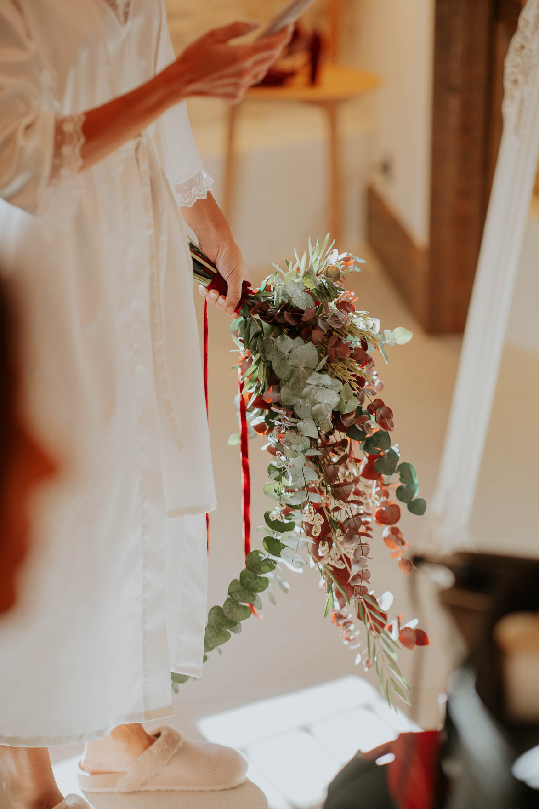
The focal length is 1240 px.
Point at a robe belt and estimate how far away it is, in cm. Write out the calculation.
Position in the image: (155, 269)
Edges: (145, 130), (179, 448)
Size in pixels = √((179 - 145)² + (448 - 130)²) = 320 px
Real size ≈ 41.9 cm
Distance = focal length × real size / size in pixels = 1240 × 41.9 / 320 = 162.4 cm
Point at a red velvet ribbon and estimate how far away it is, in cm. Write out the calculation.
Position in the image: (243, 416)
Edges: (218, 273), (255, 612)
Size in pixels = √((255 - 218)² + (612 - 273)²) = 341 px
Real size ≈ 51.9 cm
Distance = focal length × real size / size in pixels = 1240 × 51.9 / 341 = 188.7 cm
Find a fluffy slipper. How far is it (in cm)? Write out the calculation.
Position in the image: (174, 768)
Edges: (78, 777), (245, 761)
Size in pixels = √((245 - 78)² + (777 - 761)²) = 168 px
Real size ≈ 25.9 cm
Distance = focal length × real size / size in pixels = 1240 × 25.9 / 168 = 191.2 cm
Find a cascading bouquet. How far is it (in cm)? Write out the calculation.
Position in the image: (319, 453)
Edges: (296, 256), (390, 702)
Size in pixels = √((390 - 296)² + (702 - 256)²) = 456 px
Real size ≈ 66.7 cm
Distance = focal length × real size / size in pixels = 1240 × 66.7 / 456 = 181.4 cm
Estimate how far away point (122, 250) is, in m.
1.597
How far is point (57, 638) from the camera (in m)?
1.638
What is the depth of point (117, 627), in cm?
169.8
